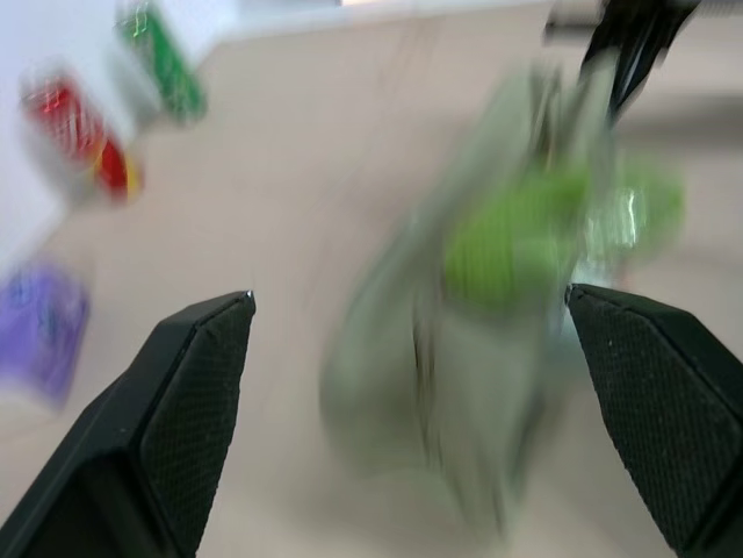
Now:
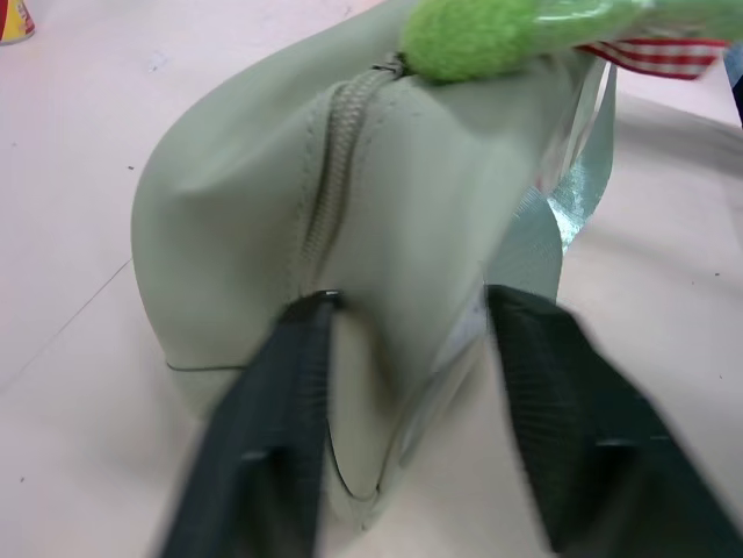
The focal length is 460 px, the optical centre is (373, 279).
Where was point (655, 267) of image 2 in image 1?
[716, 265]
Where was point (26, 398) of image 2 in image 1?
[239, 496]
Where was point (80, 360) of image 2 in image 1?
[265, 460]
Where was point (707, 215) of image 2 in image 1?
out of view
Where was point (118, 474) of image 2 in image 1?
[319, 542]
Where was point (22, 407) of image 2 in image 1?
[239, 504]
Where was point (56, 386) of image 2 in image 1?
[255, 483]
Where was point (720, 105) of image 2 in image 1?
out of view
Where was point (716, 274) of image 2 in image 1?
out of view
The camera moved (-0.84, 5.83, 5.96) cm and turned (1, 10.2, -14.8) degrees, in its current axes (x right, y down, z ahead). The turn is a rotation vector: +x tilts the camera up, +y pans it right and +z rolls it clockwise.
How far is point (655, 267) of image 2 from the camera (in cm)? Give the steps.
In image 1: (716, 265)
Lens distortion: small
With the camera's turn undone = (716, 265) rotated by (-1, -10.2, 14.8) degrees = (596, 343)
Parallax in y = 343 - 267 = 76 px
Pixels from centre = 343 - 279 = 64 px
Depth = (focal length × move down - pixels from centre × move ahead) / parallax = (460 × 5.83 - 64 × 5.96) / 76 = (2681.8 - 381.44) / 76 = 2300.36 / 76 = 30.3 cm
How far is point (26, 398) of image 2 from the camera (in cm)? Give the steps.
In image 1: (239, 496)
Lens distortion: too large to triangulate
Depth by eye ≈ 21.6 cm
